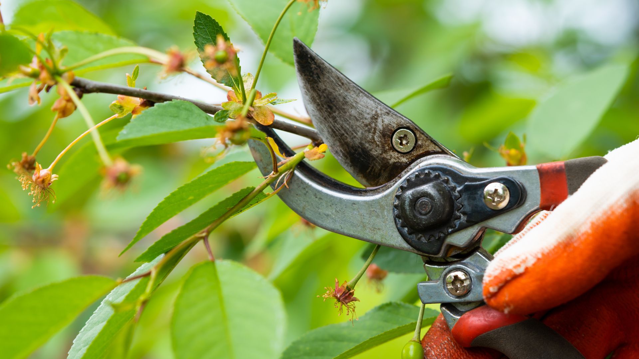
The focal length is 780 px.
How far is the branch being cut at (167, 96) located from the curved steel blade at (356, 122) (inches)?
2.5 inches
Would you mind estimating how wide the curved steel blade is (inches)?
0.9 inches
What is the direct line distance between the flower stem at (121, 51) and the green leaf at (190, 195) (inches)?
2.0 inches
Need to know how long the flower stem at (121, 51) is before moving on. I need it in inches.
1.3 inches
